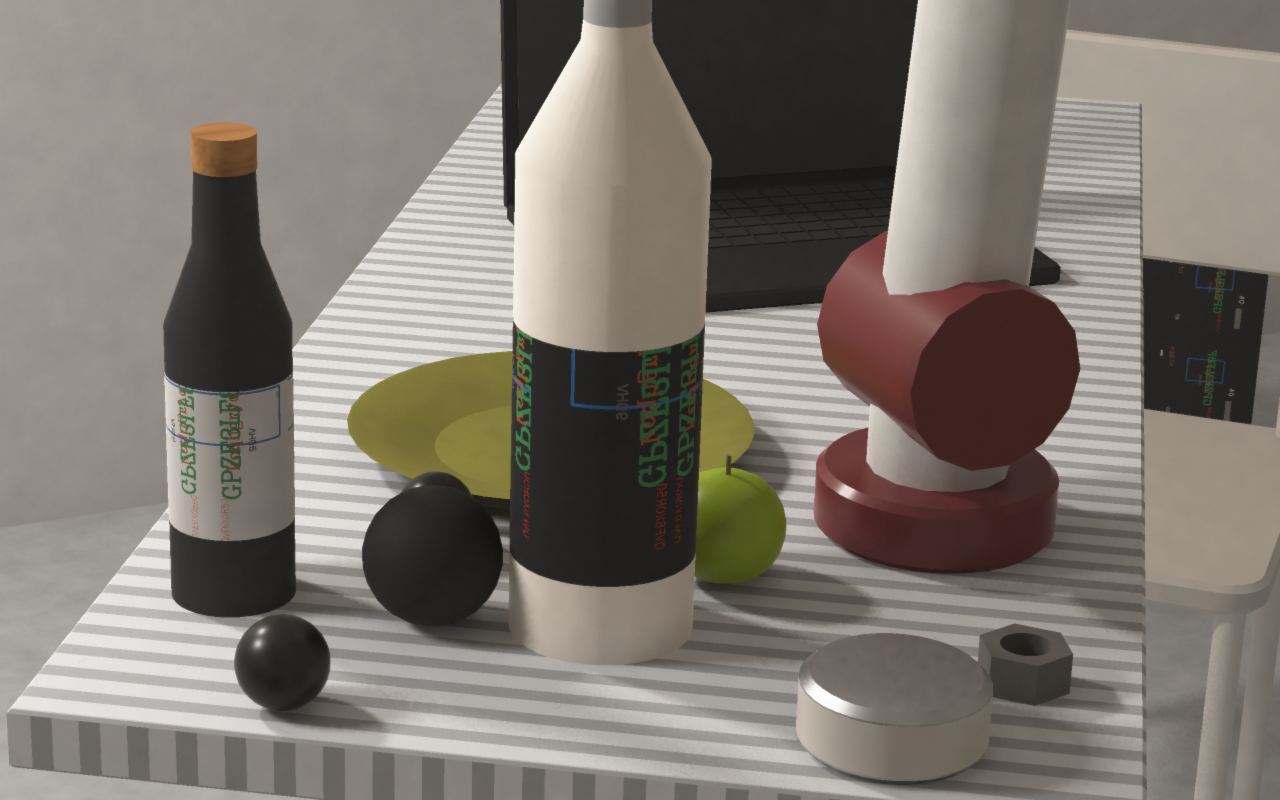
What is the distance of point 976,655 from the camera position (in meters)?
1.38

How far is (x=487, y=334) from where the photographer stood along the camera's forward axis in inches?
69.46

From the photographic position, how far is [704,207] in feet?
4.28

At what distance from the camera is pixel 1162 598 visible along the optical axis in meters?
2.65

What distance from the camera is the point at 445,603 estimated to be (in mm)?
1357

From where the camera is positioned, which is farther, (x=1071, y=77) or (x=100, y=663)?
(x=1071, y=77)

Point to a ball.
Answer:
[282, 662]

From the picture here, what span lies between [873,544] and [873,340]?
0.336 feet

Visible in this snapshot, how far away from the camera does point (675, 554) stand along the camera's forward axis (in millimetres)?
1351

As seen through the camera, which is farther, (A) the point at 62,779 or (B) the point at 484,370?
(A) the point at 62,779

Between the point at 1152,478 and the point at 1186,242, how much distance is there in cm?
25.5

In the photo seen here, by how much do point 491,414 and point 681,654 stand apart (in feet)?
1.00

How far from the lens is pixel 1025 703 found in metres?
1.33

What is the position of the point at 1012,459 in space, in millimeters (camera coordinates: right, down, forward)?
(186, 30, 1456)

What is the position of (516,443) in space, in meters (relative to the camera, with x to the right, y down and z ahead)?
(-0.057, 0.020, 1.343)

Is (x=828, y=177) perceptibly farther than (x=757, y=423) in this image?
Yes

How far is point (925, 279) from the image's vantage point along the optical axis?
1435 millimetres

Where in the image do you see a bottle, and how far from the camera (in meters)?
(608, 353), 1.298 meters

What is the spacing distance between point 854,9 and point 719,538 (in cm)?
69.8
